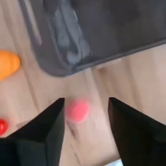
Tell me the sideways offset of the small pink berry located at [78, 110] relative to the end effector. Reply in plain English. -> 0.4 cm left to line up with the small pink berry located at [78, 110].
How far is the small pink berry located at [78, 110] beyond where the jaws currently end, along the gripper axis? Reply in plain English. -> Around 10.6 cm to go.
